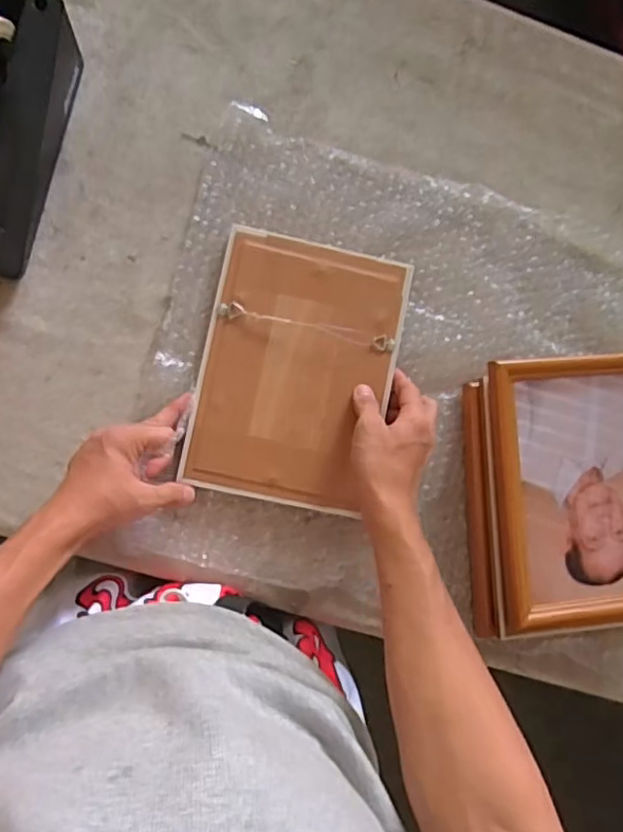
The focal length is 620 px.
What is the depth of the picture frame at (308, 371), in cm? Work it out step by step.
Edge pixels: (325, 244), (266, 500)
Real size ≈ 23.1 cm
Size in the image = √((325 - 266)² + (500 - 244)²) = 263 px
Distance from the camera = focal length · real size / size in the image = 620 · 23.1 / 263 = 54.5 cm
